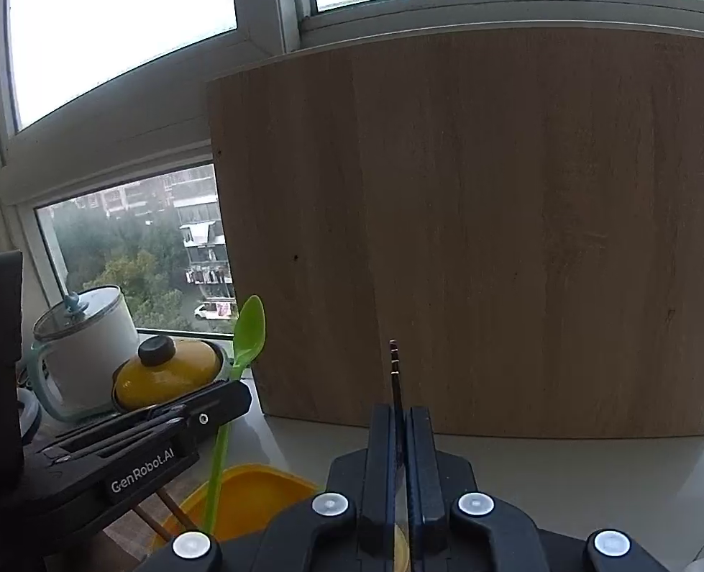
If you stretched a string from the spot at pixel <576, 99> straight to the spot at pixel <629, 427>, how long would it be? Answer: 33.7 centimetres
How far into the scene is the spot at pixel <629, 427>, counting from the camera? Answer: 38.7 centimetres
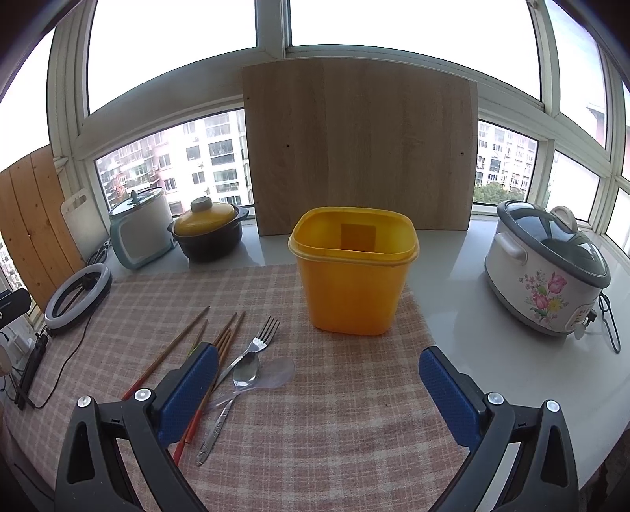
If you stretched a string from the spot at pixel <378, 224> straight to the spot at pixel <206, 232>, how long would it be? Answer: 33.4 centimetres
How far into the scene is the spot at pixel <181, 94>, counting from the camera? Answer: 39.2 centimetres
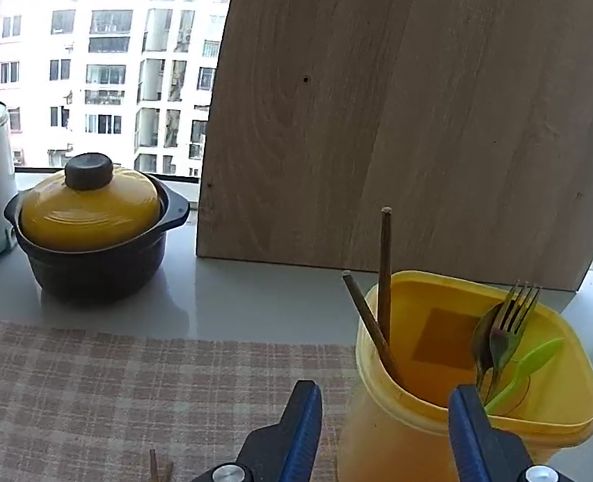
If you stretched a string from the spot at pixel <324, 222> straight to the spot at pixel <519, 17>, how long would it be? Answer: 32.0 centimetres
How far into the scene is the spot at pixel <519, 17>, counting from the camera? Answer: 37.7 centimetres
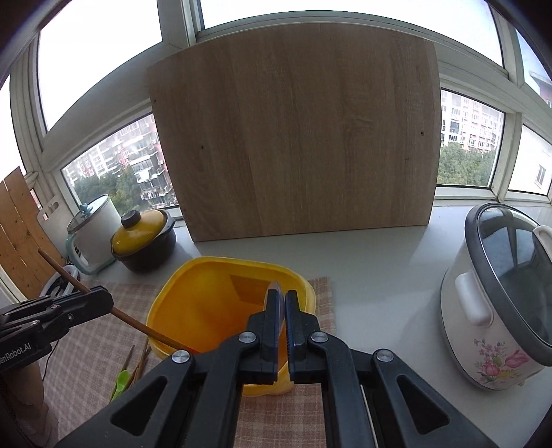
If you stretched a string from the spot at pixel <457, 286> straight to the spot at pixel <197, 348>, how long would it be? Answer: 30.4 centimetres
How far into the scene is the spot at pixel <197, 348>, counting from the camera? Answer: 21.6 centimetres
